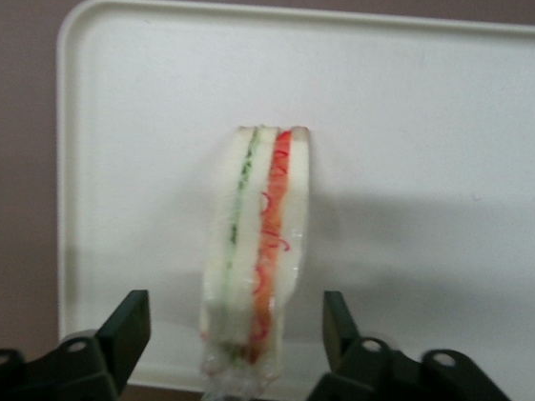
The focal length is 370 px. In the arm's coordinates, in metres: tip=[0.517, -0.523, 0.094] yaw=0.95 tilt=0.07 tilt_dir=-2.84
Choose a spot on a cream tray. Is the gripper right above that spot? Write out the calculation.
Cream tray: pixel (434, 141)
Where the gripper would land: (239, 298)
Gap right in the picture ≈ 0.118 m
Gap up in the picture ≈ 0.069 m
Picture right, in the arm's axes = (cos(yaw), sin(yaw)) = (cos(0.95), sin(0.95)) = (0.582, 0.813)
Picture up, in the arm's axes = (-sin(yaw), cos(yaw)) = (-0.813, 0.582)
Move = gap right * picture right + gap up * picture up = 0.118 * (0.582, 0.813) + 0.069 * (-0.813, 0.582) = (0.013, 0.136) m
Target = tip + move = (0.517, -0.523) + (0.013, 0.136) = (0.530, -0.387) m
Length of the move = sqrt(0.013^2 + 0.136^2) = 0.137 m
Lined up (within 0.02 m)? 0.137 >= 0.02, so no
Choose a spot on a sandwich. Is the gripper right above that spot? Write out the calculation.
Sandwich: pixel (258, 236)
Where the gripper would land: (239, 298)
Gap right in the picture ≈ 0.008 m
Gap up in the picture ≈ 0.023 m
Picture right, in the arm's axes = (cos(yaw), sin(yaw)) = (cos(0.95), sin(0.95)) = (0.582, 0.813)
Picture up, in the arm's axes = (-sin(yaw), cos(yaw)) = (-0.813, 0.582)
Move = gap right * picture right + gap up * picture up = 0.008 * (0.582, 0.813) + 0.023 * (-0.813, 0.582) = (-0.014, 0.020) m
Target = tip + move = (0.517, -0.523) + (-0.014, 0.020) = (0.503, -0.503) m
Length of the move = sqrt((-0.014)^2 + 0.020^2) = 0.024 m
Lined up (within 0.02 m)? 0.024 >= 0.02, so no
